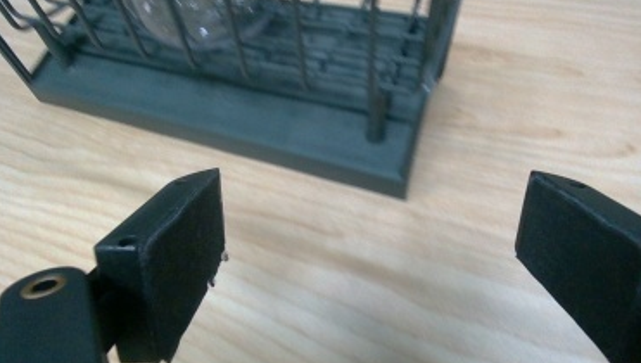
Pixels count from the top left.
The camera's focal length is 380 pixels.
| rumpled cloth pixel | rumpled cloth not found |
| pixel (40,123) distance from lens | 22.1 centimeters |
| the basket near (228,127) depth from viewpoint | 18.9 centimeters |
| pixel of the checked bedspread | no checked bedspread visible |
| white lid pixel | not in frame |
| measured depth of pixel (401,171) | 16.3 centimeters |
